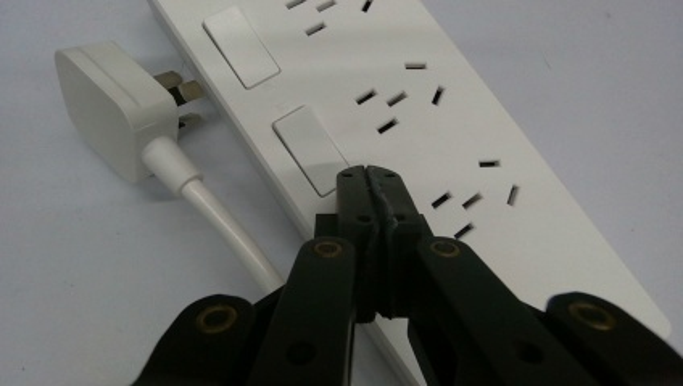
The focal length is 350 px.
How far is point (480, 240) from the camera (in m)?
0.117
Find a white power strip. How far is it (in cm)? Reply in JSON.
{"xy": [345, 84], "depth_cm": 12.3}
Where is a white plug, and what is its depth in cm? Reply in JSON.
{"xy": [121, 106], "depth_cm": 9.7}
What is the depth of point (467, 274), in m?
0.066
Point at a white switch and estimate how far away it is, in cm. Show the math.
Pixel: (300, 131)
Edge pixels: (297, 161), (329, 140)
Span in the image = √((329 - 297)² + (161 - 140)²) = 38 px
Actual span ≈ 1.3 cm
Depth = focal length · actual span / span in the image = 350 · 1.3 / 38 = 12.0 cm
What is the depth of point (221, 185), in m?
0.133
